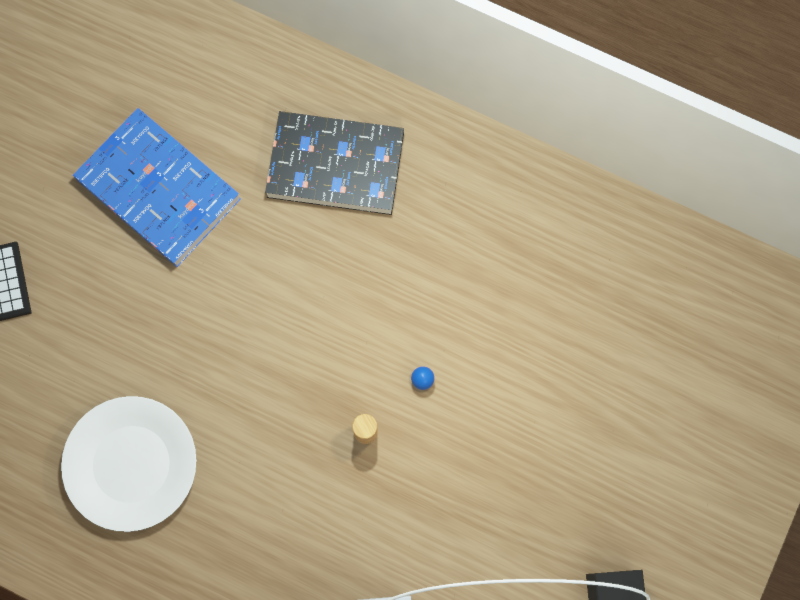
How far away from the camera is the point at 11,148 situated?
7.371ft

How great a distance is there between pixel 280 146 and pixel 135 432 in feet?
1.811

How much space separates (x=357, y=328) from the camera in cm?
217.8

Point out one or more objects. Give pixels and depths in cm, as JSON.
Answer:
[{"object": "ball", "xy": [422, 378], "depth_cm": 212.0}, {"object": "plate", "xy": [128, 463], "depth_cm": 212.2}]

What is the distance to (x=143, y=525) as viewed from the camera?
6.833 feet

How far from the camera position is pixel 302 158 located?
221.3 cm

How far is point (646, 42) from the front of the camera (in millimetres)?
3150

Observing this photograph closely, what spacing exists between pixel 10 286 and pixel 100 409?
0.270m

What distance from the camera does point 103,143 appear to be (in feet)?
7.272

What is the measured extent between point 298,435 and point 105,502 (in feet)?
1.106

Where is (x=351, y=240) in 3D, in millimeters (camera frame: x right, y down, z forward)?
(-85, -104, 2212)

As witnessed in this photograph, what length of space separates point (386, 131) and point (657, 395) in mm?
654

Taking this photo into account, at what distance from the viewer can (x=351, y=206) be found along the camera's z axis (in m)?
2.211

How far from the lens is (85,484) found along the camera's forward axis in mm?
2108

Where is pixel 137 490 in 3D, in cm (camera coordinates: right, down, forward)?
(-43.8, 31.8, 211.2)
